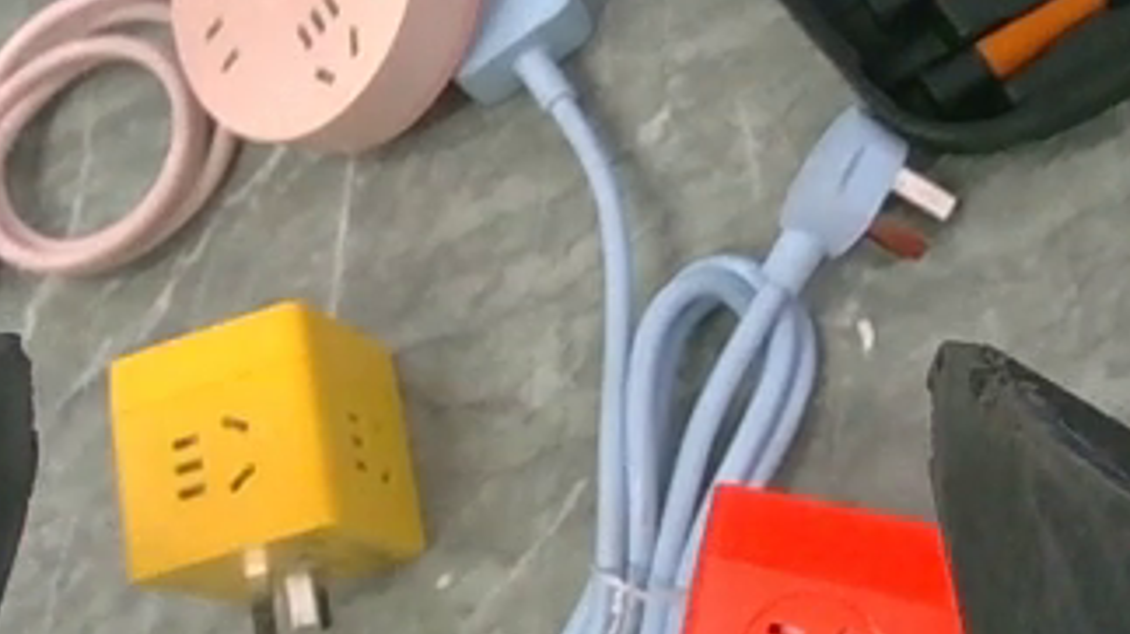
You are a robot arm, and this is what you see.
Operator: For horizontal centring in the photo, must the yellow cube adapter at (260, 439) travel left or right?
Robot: right
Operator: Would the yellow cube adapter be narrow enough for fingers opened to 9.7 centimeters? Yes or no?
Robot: Yes
